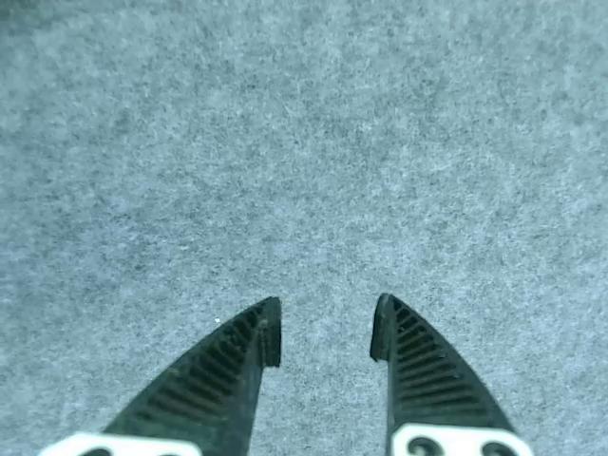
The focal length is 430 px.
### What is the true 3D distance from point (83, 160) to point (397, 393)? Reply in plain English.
The distance from point (83, 160) to point (397, 393) is 14.2 cm.

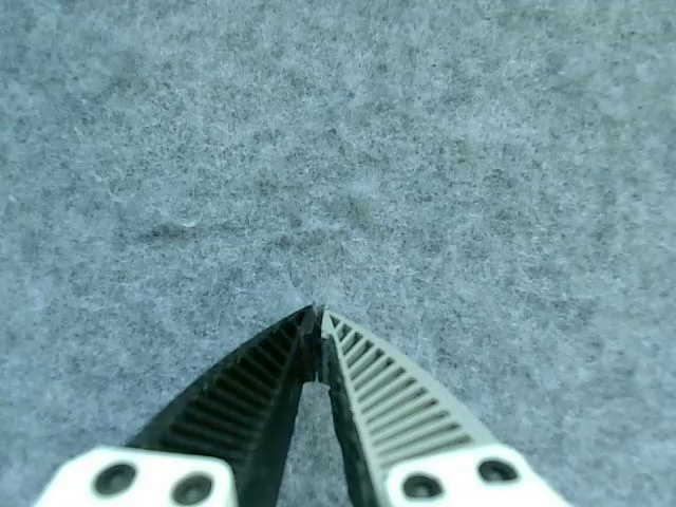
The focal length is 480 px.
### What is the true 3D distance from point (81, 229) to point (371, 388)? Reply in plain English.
The distance from point (81, 229) to point (371, 388) is 9.4 cm.

